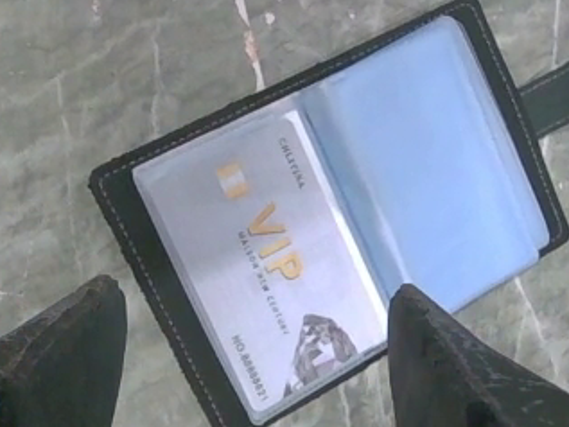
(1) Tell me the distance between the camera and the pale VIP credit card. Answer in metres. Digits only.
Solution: 0.258
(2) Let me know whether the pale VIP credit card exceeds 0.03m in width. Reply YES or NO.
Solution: YES
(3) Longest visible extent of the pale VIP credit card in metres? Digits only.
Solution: 0.091
